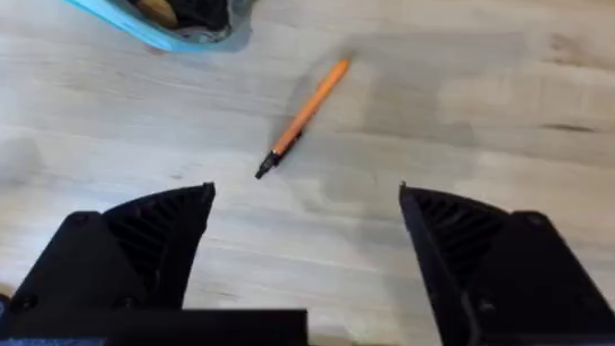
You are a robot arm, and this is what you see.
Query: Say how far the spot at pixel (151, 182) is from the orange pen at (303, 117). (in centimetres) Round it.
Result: 17 centimetres
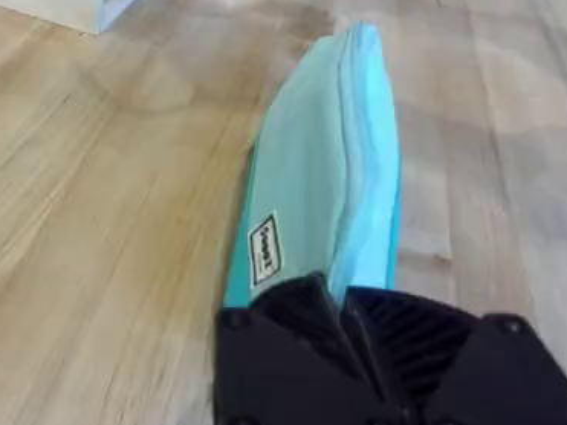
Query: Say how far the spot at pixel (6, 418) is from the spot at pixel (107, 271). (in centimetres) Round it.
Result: 9 centimetres
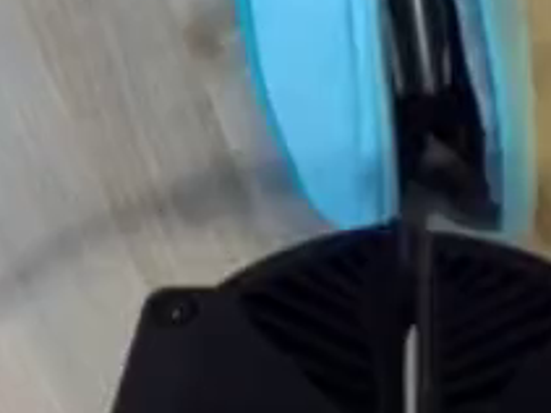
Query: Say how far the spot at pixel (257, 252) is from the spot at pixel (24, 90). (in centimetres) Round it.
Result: 10 centimetres
